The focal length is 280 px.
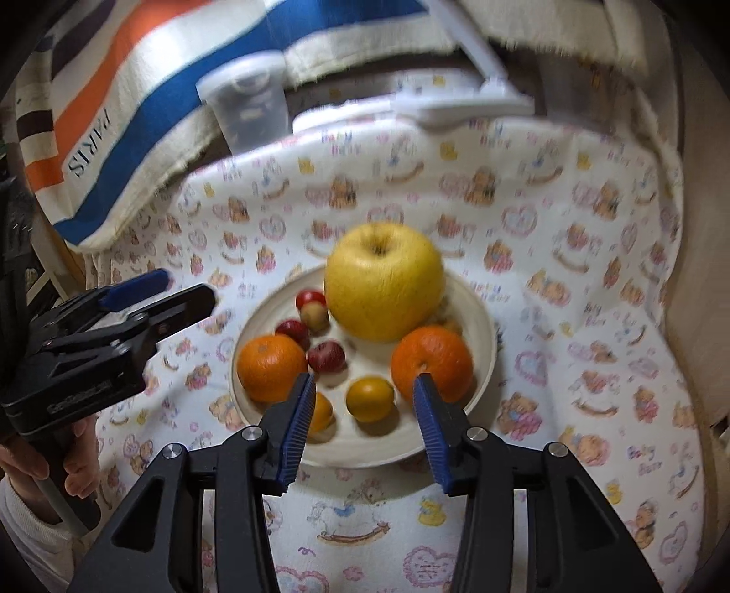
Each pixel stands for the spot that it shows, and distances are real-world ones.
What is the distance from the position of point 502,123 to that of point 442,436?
23.9 centimetres

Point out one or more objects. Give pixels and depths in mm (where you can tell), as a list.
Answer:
- round cream plate (484, 365): 164 mm
- teddy bear cloth (569, 319): 224 mm
- big yellow apple (383, 281): 168 mm
- small yellow-orange fruit (369, 398): 151 mm
- clear plastic cup (248, 105)
- white lamp (460, 100): 171 mm

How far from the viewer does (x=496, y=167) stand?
0.204m

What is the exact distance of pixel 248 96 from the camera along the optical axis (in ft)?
0.682

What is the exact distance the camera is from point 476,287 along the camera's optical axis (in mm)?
250

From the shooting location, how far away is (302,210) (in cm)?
28.0

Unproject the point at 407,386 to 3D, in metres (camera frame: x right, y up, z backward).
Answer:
(0.024, -0.044, -0.153)

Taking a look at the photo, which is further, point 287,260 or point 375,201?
point 287,260

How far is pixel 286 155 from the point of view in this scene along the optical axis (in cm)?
23.7

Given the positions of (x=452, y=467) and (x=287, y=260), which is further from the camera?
(x=287, y=260)

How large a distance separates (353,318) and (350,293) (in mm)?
18

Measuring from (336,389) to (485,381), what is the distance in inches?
3.95

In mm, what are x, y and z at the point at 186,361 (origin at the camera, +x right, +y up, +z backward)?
(-184, -55, -244)

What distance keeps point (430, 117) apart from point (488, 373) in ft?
0.631

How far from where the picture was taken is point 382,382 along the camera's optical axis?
157 mm

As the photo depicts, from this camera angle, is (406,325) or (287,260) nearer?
(406,325)

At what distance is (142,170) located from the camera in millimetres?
236

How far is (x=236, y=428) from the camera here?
181 millimetres
